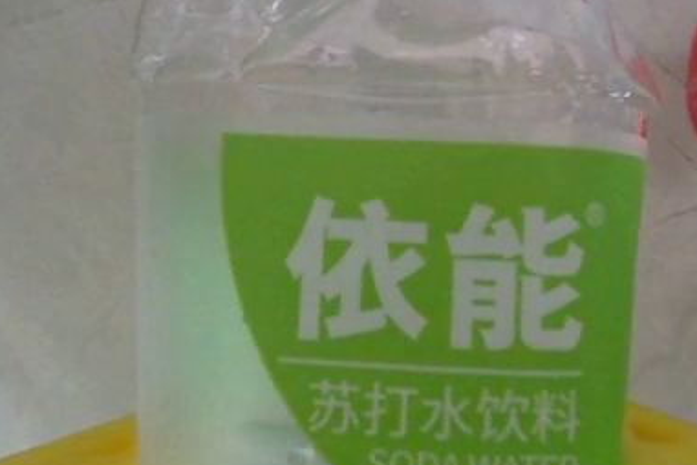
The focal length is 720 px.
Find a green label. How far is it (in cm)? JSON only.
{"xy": [434, 290], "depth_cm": 6.4}
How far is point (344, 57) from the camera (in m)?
0.07
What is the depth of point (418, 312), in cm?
6.3
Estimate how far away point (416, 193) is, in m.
0.07
